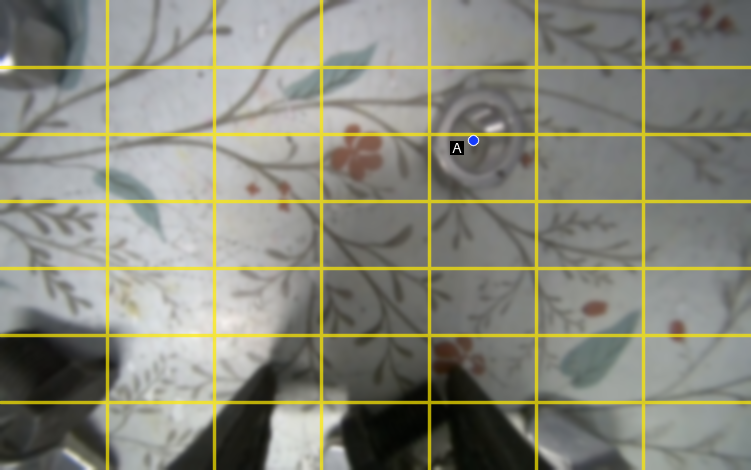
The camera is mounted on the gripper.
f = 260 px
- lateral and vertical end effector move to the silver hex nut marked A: Right by 1 inch / up by 3 inches
